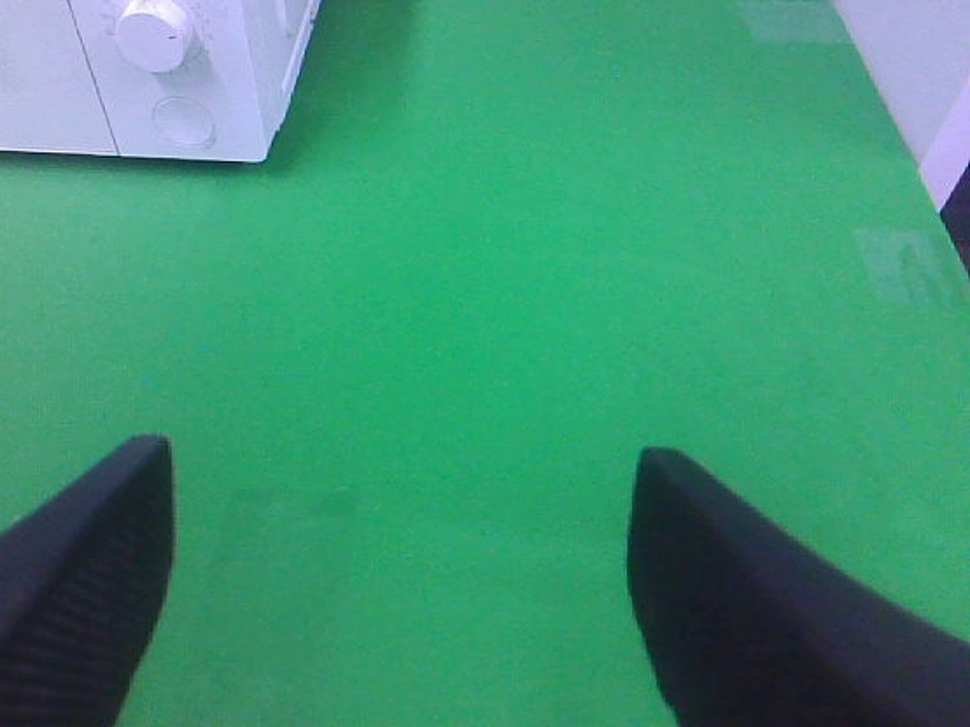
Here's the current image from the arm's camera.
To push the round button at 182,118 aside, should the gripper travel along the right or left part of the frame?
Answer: left
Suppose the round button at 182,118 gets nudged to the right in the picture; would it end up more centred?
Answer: yes
